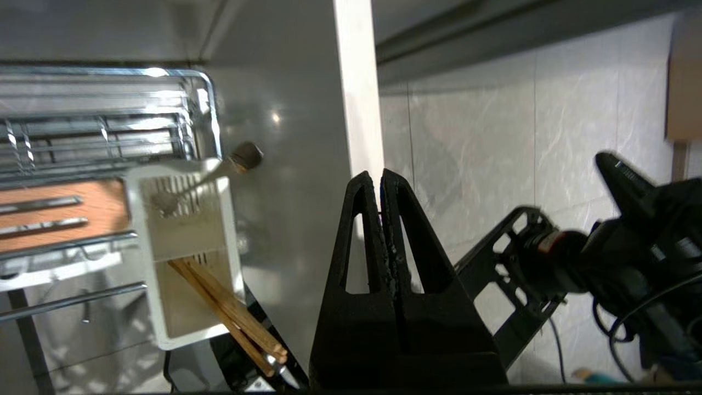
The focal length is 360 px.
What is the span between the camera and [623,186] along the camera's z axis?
0.345m
